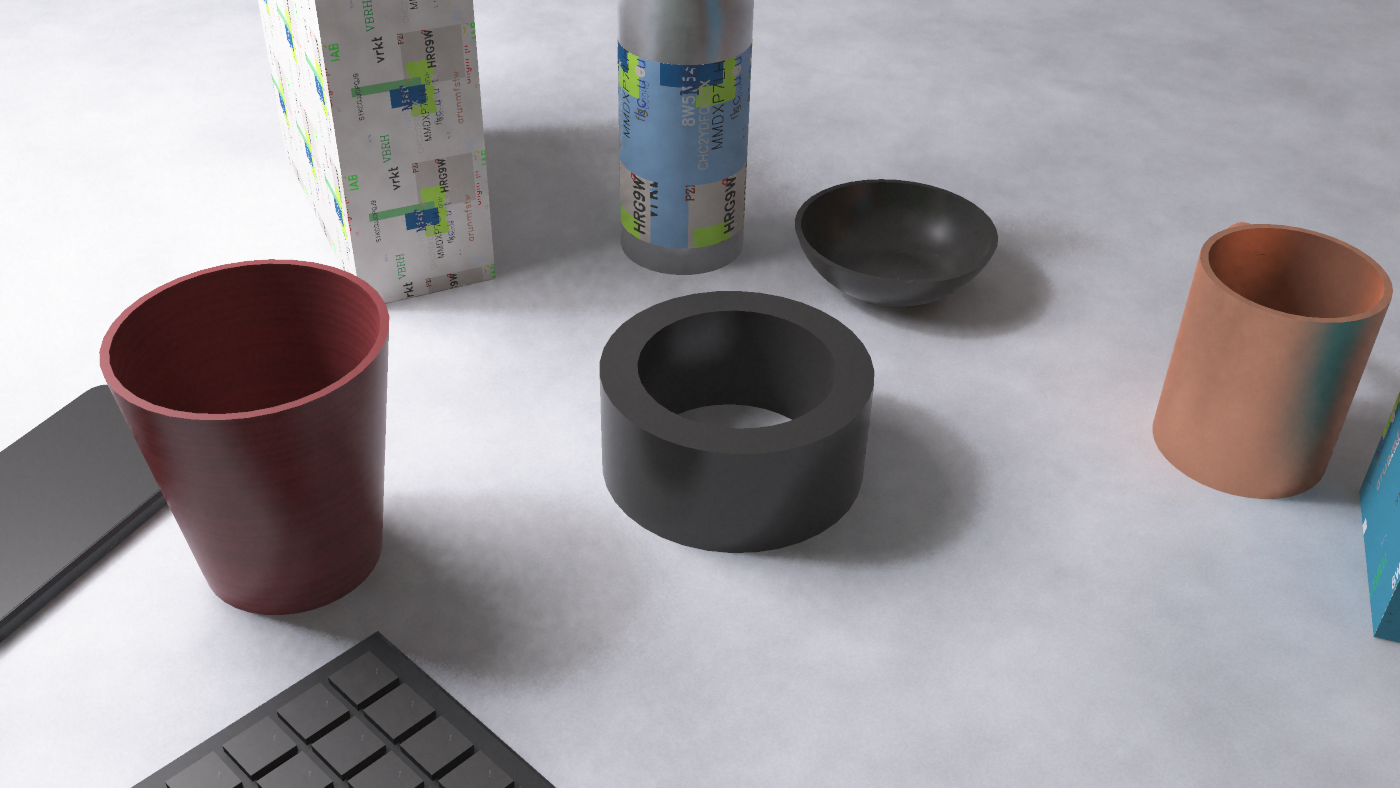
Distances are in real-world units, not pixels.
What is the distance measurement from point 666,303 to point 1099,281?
0.771ft

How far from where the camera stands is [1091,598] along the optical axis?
506 millimetres

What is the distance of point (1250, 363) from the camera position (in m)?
0.519

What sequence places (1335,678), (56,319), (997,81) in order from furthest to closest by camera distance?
(997,81) → (56,319) → (1335,678)

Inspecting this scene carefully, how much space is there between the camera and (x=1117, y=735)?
45.7 centimetres

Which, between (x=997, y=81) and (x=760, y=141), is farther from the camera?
(x=997, y=81)

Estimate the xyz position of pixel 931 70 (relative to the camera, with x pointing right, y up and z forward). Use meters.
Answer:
(0.144, 0.201, 0.866)

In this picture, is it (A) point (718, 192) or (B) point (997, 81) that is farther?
(B) point (997, 81)

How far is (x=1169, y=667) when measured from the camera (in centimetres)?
48.1

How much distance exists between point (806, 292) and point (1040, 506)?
0.560ft

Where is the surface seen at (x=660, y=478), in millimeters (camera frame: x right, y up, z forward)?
(-14, -31, 510)

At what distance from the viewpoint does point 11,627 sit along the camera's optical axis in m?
0.480

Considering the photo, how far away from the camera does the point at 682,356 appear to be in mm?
570

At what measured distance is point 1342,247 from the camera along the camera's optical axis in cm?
54.4

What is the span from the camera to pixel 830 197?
0.684 meters

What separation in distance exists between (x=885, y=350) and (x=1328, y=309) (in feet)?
0.597

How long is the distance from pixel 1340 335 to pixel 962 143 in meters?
0.320
